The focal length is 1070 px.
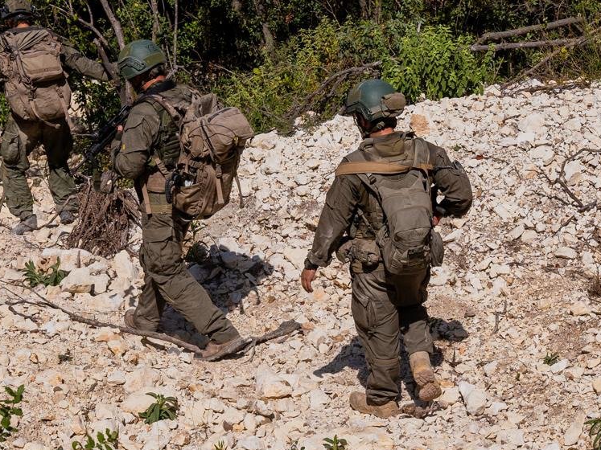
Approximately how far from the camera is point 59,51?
843 cm

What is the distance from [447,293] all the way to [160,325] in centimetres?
201

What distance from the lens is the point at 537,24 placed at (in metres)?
10.9

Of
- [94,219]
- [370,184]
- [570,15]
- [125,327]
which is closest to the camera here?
[370,184]

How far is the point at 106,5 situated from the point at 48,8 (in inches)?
24.0

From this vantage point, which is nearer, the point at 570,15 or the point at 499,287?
the point at 499,287

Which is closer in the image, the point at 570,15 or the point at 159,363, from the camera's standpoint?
the point at 159,363

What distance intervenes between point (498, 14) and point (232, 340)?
583 centimetres

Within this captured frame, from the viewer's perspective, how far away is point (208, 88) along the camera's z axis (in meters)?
11.4

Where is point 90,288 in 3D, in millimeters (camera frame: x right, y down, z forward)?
(-1503, 452, 7587)

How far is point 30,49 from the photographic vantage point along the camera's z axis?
837 cm

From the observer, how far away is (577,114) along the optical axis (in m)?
8.66

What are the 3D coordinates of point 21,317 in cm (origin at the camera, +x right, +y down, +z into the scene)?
(-183, 61, 694)

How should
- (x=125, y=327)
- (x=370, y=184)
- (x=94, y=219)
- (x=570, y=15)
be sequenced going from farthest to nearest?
1. (x=570, y=15)
2. (x=94, y=219)
3. (x=125, y=327)
4. (x=370, y=184)

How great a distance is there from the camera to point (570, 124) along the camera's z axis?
8562 mm

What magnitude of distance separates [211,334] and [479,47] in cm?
465

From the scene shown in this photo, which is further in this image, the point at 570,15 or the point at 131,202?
the point at 570,15

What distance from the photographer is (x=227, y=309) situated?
25.2 ft

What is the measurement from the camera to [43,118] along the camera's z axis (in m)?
8.46

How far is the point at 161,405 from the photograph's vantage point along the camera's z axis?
6.08 metres

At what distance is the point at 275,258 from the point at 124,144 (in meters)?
1.98

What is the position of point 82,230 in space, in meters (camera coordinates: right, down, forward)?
(-1.72, 0.04, 8.34)

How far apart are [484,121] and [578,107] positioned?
752 millimetres
